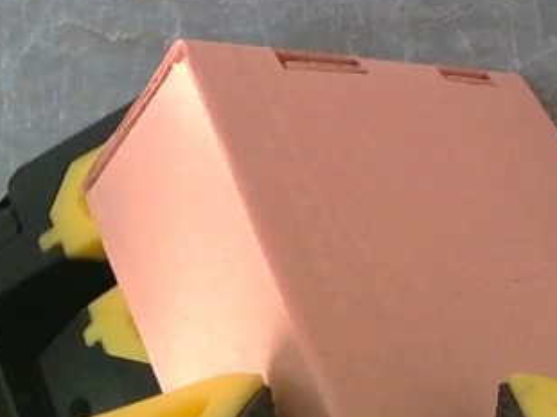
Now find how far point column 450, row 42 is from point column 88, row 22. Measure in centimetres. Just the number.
19.6

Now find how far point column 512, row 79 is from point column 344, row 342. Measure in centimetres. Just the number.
10.1

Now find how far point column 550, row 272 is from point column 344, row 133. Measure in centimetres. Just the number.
4.7

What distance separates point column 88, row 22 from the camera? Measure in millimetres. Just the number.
326

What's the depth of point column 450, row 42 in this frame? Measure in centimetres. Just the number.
18.5

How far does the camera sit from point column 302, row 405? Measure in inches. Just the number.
3.6

